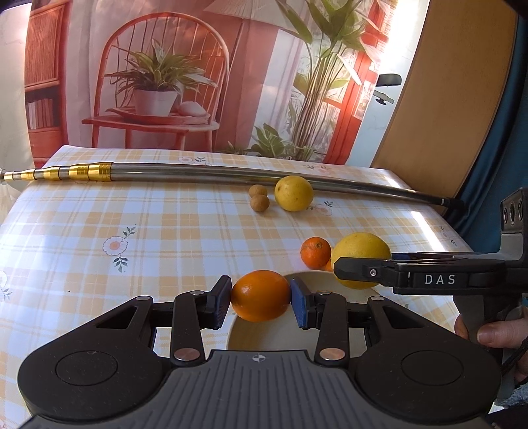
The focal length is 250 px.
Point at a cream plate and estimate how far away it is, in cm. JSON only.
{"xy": [279, 334], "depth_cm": 21.6}
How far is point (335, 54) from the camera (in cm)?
63.2
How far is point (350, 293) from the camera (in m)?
0.254
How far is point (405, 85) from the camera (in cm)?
57.9
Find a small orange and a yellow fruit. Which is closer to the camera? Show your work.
Small orange: pixel (261, 295), depth ≈ 12.7 cm
Yellow fruit: pixel (294, 192), depth ≈ 35.0 cm
Comparison: 12.7 < 35.0
Answer: small orange
